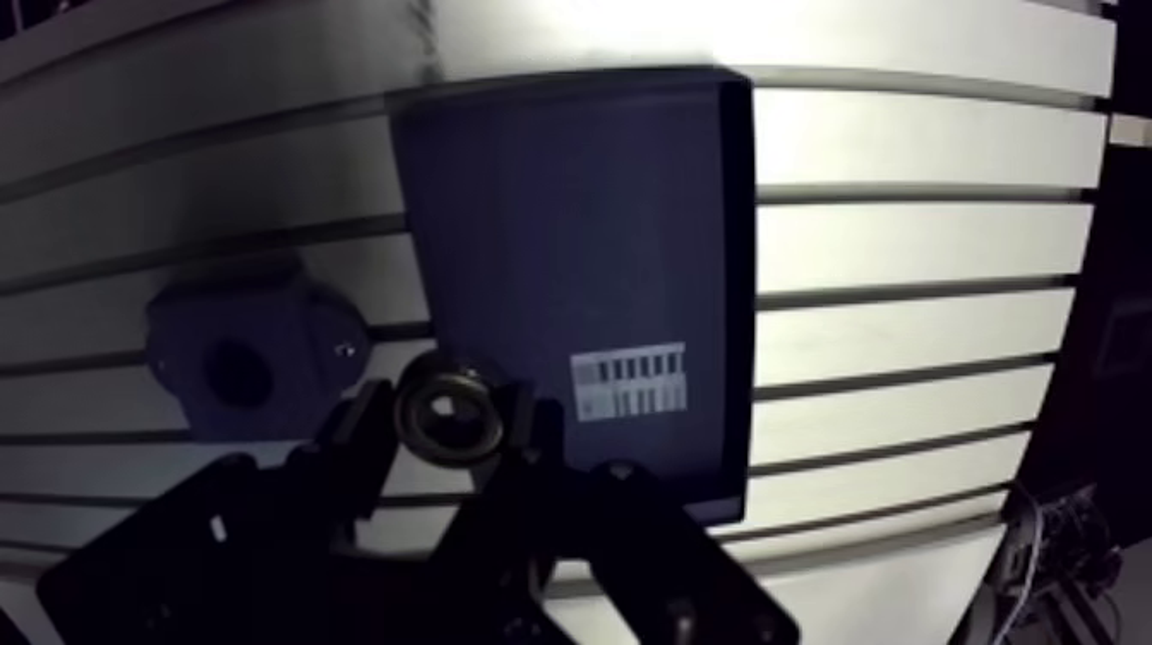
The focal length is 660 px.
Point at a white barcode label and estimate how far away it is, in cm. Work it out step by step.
Pixel: (630, 381)
Edges: (575, 388), (684, 376)
Apparent size = sqrt((684 - 575)^2 + (388 - 376)^2) = 110 px
Actual size ≈ 4.9 cm
Distance = focal length * actual size / apparent size = 660 * 4.9 / 110 = 29.4 cm
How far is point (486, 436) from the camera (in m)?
0.175
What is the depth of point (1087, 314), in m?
1.417
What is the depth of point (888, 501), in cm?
35.4
